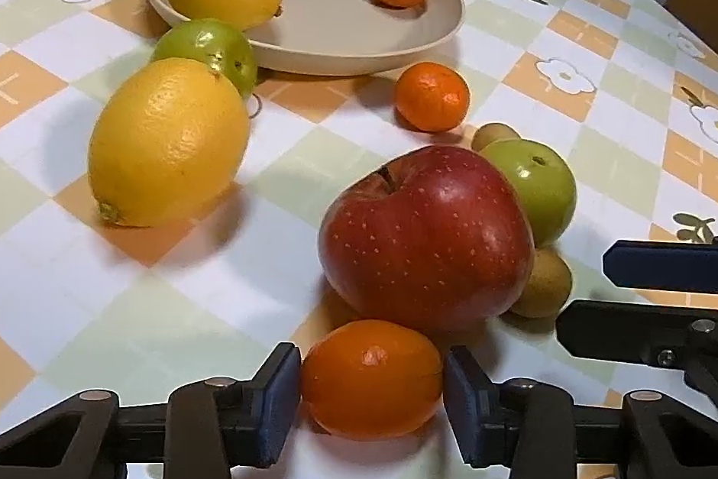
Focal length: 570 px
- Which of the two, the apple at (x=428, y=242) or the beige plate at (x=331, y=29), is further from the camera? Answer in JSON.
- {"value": "beige plate"}
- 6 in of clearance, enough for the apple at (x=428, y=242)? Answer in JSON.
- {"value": true}
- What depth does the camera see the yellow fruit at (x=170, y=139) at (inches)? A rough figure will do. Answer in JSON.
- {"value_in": 7}
